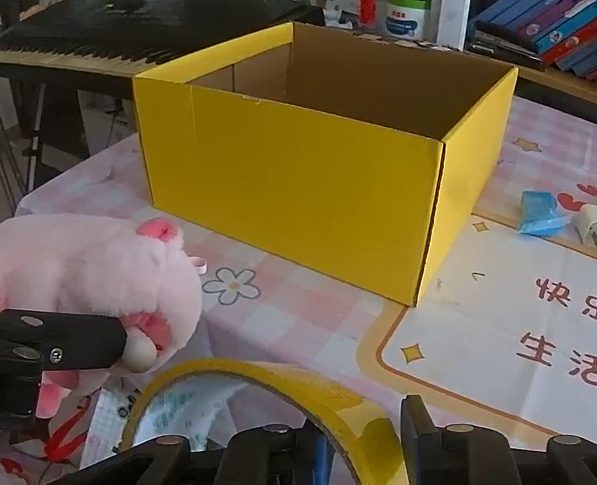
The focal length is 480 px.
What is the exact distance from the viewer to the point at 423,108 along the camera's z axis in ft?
1.456

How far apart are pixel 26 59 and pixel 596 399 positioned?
1.117 meters

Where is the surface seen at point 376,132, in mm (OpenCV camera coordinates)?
(40, -59, 253)

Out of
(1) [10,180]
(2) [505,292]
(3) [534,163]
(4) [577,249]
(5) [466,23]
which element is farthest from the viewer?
(1) [10,180]

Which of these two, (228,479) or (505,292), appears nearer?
(228,479)

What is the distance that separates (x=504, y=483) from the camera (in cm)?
6.5

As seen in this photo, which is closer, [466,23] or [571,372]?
[571,372]

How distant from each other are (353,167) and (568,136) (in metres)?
0.434

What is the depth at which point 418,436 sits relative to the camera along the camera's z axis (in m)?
0.094

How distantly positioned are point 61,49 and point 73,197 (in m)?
0.627

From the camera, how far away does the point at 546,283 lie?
32.7 cm

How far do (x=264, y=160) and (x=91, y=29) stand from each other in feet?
2.737

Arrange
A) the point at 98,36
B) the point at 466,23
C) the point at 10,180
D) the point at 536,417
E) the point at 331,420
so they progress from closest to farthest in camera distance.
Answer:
the point at 331,420
the point at 536,417
the point at 466,23
the point at 98,36
the point at 10,180

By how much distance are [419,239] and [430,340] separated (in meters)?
0.063

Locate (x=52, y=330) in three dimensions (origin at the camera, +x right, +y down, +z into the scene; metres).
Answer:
(-0.074, 0.024, 0.131)

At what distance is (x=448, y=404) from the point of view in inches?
9.79

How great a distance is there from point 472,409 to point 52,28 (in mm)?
1202

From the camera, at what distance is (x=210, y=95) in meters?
0.304

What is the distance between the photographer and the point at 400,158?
0.833 feet

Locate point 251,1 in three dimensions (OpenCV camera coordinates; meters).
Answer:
(-0.102, -0.465, 0.862)

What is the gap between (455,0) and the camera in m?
0.649

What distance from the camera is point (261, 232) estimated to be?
0.346 m

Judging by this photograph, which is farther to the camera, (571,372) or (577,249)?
(577,249)
